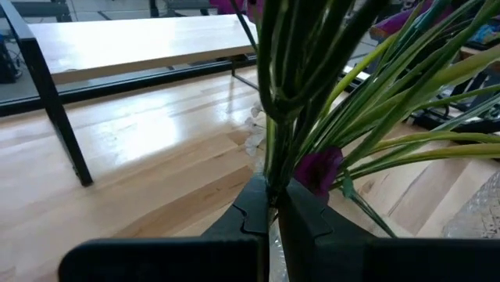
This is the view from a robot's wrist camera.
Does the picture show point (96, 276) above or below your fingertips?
below
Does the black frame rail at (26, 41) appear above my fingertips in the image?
yes
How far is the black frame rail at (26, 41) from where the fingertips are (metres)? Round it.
0.25 metres
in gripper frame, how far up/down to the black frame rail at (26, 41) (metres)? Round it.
0.06 metres up
